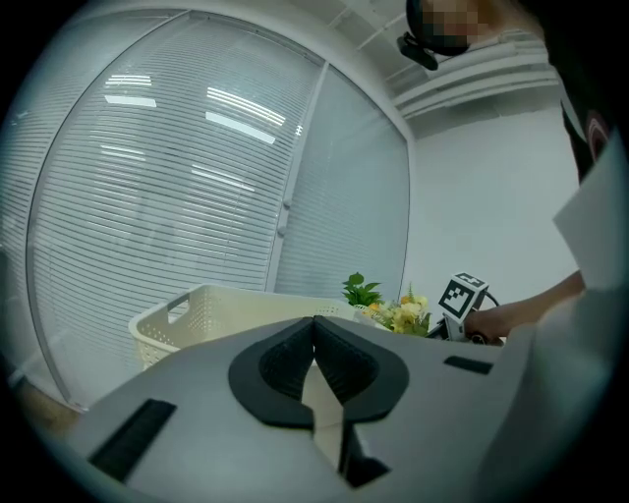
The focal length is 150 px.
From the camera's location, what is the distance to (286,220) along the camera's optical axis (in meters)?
0.523

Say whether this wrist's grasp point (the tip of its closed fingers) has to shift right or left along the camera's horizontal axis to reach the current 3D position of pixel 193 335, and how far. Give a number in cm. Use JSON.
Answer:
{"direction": "left", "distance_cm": 24.3}

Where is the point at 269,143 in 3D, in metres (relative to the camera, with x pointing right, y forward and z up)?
(-0.172, 0.485, 0.407)

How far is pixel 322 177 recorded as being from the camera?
24.87 inches

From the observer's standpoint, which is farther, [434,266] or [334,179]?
[434,266]

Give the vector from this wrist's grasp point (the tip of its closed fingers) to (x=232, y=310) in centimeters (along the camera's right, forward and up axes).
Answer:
(-20.1, 19.8, -9.1)

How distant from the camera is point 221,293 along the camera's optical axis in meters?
0.302

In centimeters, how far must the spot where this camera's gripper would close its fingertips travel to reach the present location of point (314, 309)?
28.4

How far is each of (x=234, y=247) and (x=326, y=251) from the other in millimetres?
379

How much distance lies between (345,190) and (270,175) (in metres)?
0.382

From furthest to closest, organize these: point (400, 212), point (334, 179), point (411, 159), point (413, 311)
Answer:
point (411, 159) → point (400, 212) → point (334, 179) → point (413, 311)

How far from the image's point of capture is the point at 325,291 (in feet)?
2.175

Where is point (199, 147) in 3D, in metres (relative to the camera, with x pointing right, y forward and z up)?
(-0.376, 0.351, 0.332)

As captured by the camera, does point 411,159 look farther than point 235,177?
Yes

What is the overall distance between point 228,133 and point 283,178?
26.4 centimetres

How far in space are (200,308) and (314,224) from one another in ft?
1.609

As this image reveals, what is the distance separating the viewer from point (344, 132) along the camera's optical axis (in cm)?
70.6

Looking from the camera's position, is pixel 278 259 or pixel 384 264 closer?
pixel 278 259

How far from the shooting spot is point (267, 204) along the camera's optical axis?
502 millimetres

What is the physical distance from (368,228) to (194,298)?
0.824 metres

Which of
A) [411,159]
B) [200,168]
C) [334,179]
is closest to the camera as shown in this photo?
[200,168]

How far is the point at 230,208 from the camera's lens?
434mm

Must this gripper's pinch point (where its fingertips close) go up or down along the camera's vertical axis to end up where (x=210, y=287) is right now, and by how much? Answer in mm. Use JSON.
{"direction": "down", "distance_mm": 32}

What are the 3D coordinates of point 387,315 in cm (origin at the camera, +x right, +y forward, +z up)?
(17.3, 31.3, -15.7)

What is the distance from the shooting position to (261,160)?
47.7 cm

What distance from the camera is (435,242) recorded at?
1036 millimetres

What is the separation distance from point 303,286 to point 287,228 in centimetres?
24.3
